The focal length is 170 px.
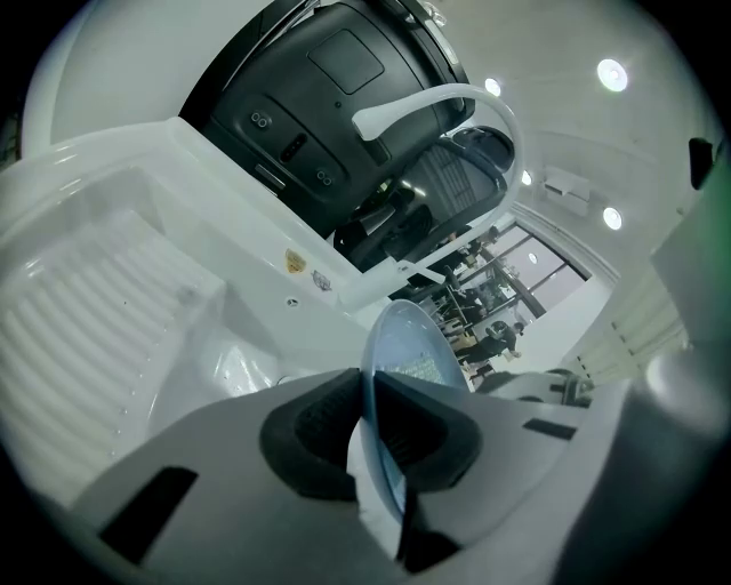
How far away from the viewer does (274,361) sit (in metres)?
0.293

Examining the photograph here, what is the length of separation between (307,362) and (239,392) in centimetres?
14.9

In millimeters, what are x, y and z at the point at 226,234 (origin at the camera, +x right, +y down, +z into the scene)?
(-173, -69, 175)

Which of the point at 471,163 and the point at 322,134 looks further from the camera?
the point at 471,163

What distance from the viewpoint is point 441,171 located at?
558 millimetres

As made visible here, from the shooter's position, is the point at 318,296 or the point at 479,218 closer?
the point at 318,296

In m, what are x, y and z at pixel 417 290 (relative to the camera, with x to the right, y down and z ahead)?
(0.271, 0.003, 0.880)

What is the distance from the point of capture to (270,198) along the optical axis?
0.789 ft

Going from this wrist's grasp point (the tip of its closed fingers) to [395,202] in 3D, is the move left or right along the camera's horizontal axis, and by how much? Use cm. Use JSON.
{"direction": "right", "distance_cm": 11.8}

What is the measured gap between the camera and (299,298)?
257 millimetres

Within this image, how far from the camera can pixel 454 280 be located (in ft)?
2.558

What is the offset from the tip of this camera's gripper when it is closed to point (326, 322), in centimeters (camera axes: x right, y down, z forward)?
(-7.8, 0.4, 18.7)

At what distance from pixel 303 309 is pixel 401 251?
0.539 metres

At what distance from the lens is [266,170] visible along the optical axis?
0.382 metres

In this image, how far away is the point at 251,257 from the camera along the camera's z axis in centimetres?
20.0

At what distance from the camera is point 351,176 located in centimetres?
45.7

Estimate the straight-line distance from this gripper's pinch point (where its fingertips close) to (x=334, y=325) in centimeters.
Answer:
20.6

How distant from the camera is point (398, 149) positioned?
0.425 meters

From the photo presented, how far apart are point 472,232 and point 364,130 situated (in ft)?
0.692

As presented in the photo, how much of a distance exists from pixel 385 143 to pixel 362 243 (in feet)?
1.277

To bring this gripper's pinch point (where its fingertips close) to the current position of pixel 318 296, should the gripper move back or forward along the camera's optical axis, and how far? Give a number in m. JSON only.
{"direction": "forward", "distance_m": 0.158}

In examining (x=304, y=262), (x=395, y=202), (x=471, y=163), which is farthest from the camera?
(x=395, y=202)

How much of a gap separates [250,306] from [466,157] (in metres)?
0.791

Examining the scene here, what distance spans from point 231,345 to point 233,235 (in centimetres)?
17.9

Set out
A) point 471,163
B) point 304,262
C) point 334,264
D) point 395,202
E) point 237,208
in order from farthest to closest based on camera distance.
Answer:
1. point 395,202
2. point 471,163
3. point 334,264
4. point 304,262
5. point 237,208

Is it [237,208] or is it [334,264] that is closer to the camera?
[237,208]

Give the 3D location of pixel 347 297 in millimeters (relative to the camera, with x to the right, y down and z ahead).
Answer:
(-32, 13, 303)
